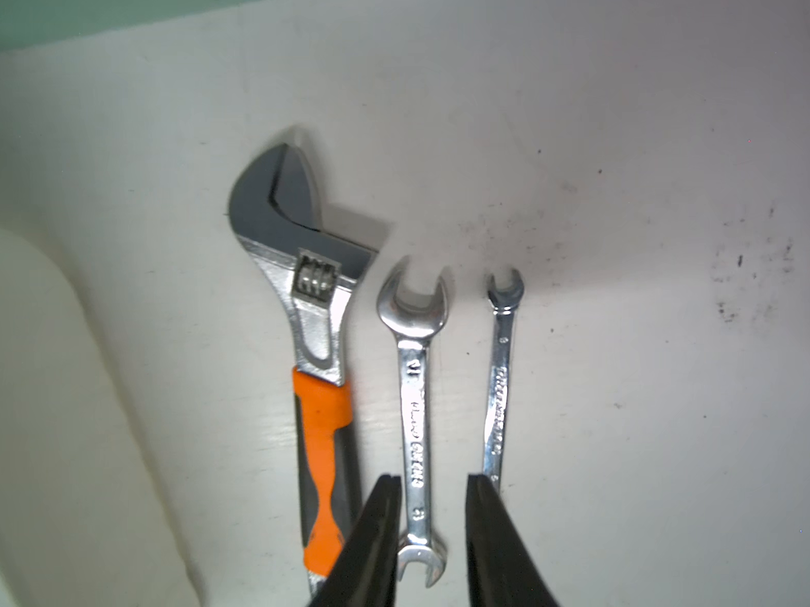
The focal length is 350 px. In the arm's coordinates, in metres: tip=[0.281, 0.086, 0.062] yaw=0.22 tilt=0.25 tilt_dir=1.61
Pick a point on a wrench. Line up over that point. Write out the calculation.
Wrench: at (414, 390)
Spot straight below the gripper: (421, 390)
Offset right in the picture ~ -0.003 m
Offset up in the picture ~ 0.000 m
Picture right, in the arm's axes = (cos(yaw), sin(yaw)) = (cos(0.22), sin(0.22)) = (0.976, 0.218)
Picture up, in the arm's axes = (-sin(yaw), cos(yaw)) = (-0.218, 0.976)
Move = offset right * picture right + offset up * picture up = -0.003 * (0.976, 0.218) + 0.000 * (-0.218, 0.976) = (-0.003, -0.001) m
New position = tip + move = (0.281, 0.086) + (-0.003, -0.001) = (0.278, 0.085) m
Distance to move = sqrt((-0.003)**2 + (-0.001)**2) = 0.003 m
Lined up to begin with (within 0.02 m)? 0.003 < 0.02, so yes
